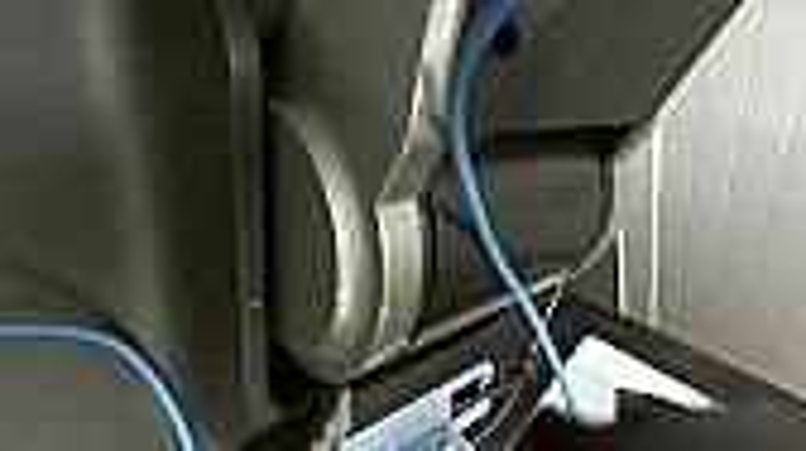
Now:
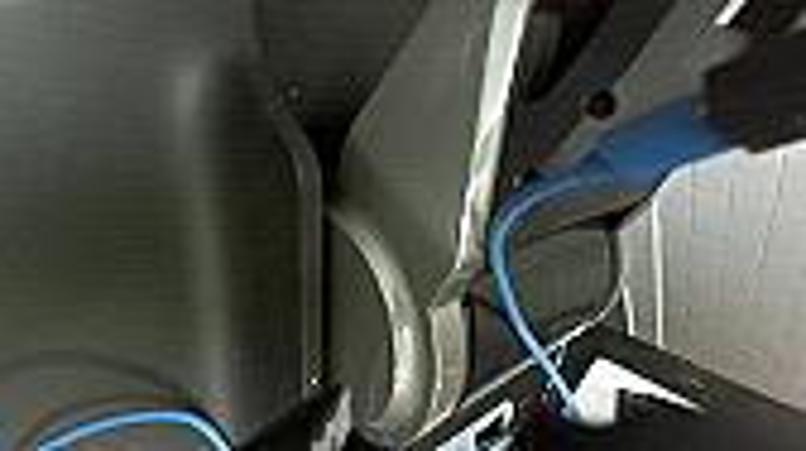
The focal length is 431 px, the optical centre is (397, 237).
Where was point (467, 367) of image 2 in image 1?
[424, 284]
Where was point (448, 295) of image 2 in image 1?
[400, 190]
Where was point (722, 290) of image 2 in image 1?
[719, 276]
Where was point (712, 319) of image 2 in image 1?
[707, 305]
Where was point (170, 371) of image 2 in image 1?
[87, 285]
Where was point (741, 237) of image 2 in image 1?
[742, 221]
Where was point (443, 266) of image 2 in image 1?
[392, 148]
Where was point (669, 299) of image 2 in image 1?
[665, 285]
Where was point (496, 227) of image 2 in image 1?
[457, 98]
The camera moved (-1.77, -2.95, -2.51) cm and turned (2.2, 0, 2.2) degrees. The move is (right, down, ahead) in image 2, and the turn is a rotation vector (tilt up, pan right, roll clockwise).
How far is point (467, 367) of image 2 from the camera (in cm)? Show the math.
Match in image 1: (424, 284)
Lens distortion: small
Corrected for the turn = (424, 284) rotated by (-2.2, 0, -2.2) degrees = (426, 300)
Disparity in y = 300 - 367 = -67 px
Pixels from centre = 300 - 237 = 63 px
Depth = (focal length * move down - pixels from centre * move ahead) / disparity = (431 * (-2.95) - 63 * (-2.51)) / (-67) = (-1271.45 - (-158.13)) / (-67) = -1113.32 / (-67) = 16.6 cm
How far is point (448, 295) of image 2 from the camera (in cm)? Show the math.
Match in image 1: (400, 190)
Lens distortion: small
Corrected for the turn = (400, 190) rotated by (-2.2, 0, -2.2) degrees = (399, 207)
Disparity in y = 207 - 295 = -88 px
Pixels from centre = 207 - 237 = -30 px
Depth = (focal length * move down - pixels from centre * move ahead) / disparity = (431 * (-2.95) - (-30) * (-2.51)) / (-88) = (-1271.45 - 75.3) / (-88) = -1346.75 / (-88) = 15.3 cm
